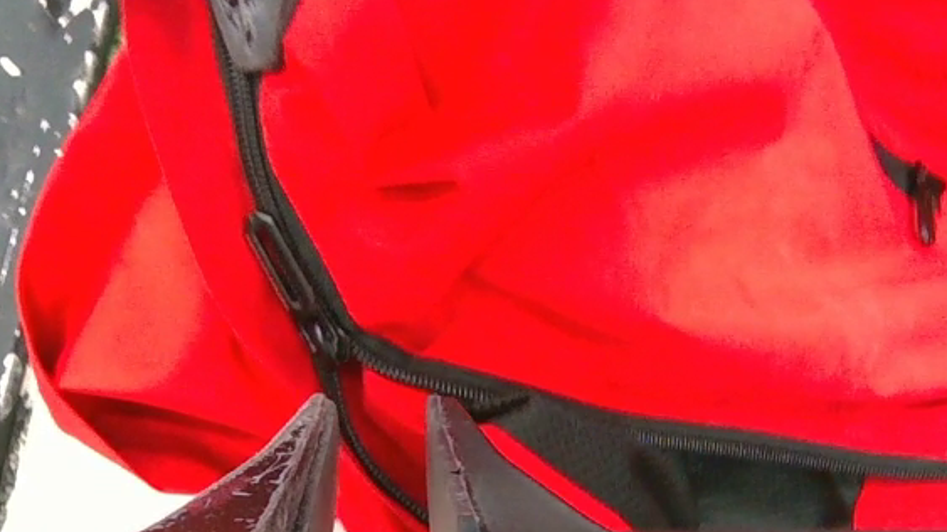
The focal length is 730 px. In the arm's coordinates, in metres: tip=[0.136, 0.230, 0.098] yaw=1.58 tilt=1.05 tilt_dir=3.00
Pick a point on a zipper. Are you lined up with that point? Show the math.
Zipper: at (342, 345)
Going straight down, the gripper lands at: (363, 415)
Error right in the picture ≈ -0.007 m
Error up in the picture ≈ 0.015 m
Picture right, in the arm's axes = (cos(yaw), sin(yaw)) = (cos(1.58), sin(1.58)) = (-0.009, 1.000)
Picture up, in the arm's axes = (-sin(yaw), cos(yaw)) = (-1.000, -0.009)
Move = error right * picture right + error up * picture up = -0.007 * (-0.009, 1.000) + 0.015 * (-1.000, -0.009) = (-0.015, -0.007) m
New position = tip + move = (0.136, 0.230) + (-0.015, -0.007) = (0.121, 0.223) m
Distance to move = sqrt((-0.015)^2 + (-0.007)^2) = 0.017 m
Lined up (within 0.02 m)? 0.017 < 0.02, so yes
